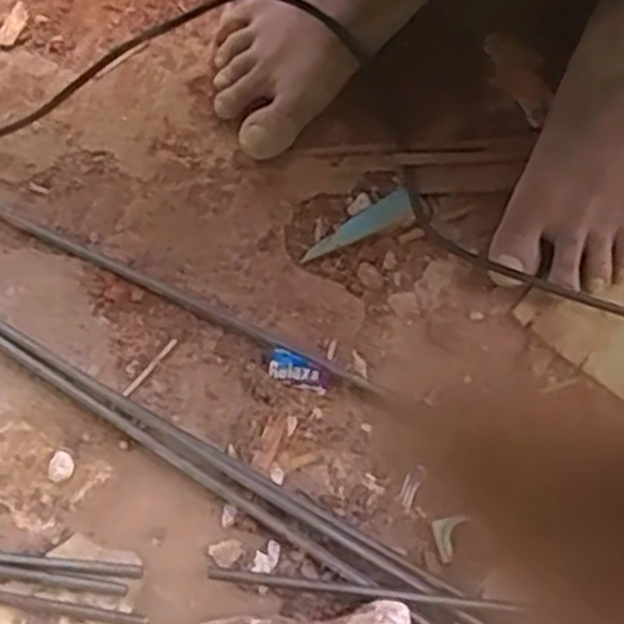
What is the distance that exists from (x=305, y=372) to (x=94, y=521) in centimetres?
16.8

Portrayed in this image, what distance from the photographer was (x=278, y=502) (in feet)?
1.720

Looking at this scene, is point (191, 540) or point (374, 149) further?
point (374, 149)

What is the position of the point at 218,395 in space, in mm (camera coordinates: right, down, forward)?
(-63, 56, 553)

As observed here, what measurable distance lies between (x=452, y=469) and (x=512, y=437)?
44 millimetres

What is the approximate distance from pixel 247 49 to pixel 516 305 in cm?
26.6

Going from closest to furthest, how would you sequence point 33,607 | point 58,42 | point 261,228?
point 33,607, point 261,228, point 58,42

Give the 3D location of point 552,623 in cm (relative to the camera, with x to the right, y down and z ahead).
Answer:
(14.2, 18.3, 48.9)

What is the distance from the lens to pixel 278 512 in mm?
520

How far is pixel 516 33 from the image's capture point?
0.614 metres

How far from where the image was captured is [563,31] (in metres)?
0.604

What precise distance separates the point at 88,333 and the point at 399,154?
252 mm

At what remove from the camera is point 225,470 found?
1.728 ft

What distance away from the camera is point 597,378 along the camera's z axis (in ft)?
1.779

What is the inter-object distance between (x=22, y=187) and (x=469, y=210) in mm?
320

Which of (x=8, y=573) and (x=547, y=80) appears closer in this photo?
(x=8, y=573)

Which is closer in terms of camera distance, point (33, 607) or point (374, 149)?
point (33, 607)

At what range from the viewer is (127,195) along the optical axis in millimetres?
587

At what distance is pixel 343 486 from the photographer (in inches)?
21.04

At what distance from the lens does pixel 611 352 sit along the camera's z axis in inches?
21.42

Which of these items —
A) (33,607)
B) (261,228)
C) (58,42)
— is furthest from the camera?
(58,42)

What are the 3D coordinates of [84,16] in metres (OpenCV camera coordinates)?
(-0.177, -0.229, 0.635)

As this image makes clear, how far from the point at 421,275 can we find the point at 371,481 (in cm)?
14.4
